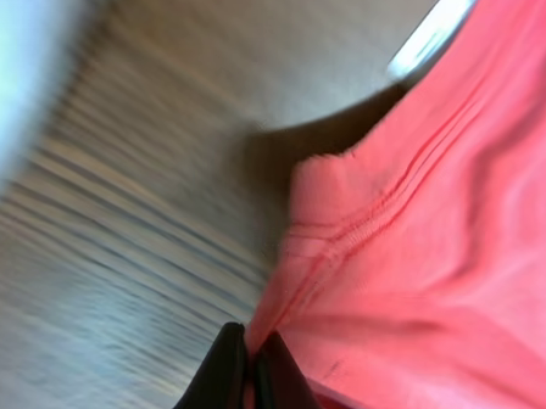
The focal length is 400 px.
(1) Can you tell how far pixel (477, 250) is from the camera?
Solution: About 14.8 cm
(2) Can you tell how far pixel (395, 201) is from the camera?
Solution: About 14.0 cm
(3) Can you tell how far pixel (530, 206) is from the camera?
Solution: About 14.7 cm
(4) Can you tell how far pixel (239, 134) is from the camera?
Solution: About 13.6 cm
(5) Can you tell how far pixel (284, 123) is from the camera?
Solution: About 13.7 cm
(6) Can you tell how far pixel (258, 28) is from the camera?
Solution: About 12.9 cm
